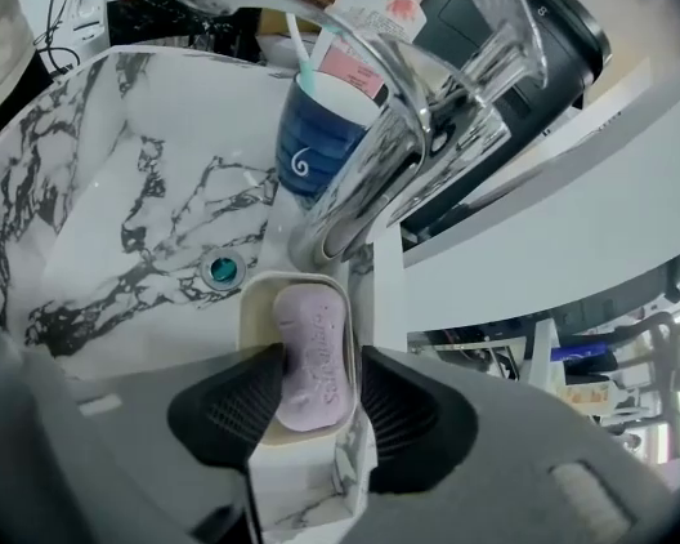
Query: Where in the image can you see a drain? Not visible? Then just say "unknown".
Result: 224,267
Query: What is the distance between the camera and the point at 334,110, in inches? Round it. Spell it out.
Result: Four inches
